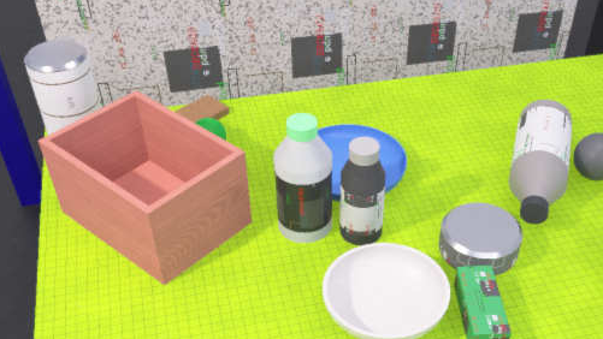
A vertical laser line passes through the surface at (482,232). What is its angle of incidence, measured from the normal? 0 deg.
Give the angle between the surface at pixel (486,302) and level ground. 0 deg.
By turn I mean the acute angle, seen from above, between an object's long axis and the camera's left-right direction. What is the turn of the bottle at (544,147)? 72 deg.
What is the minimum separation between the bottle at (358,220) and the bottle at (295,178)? 0.9 cm.
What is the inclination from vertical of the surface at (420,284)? 55 deg.
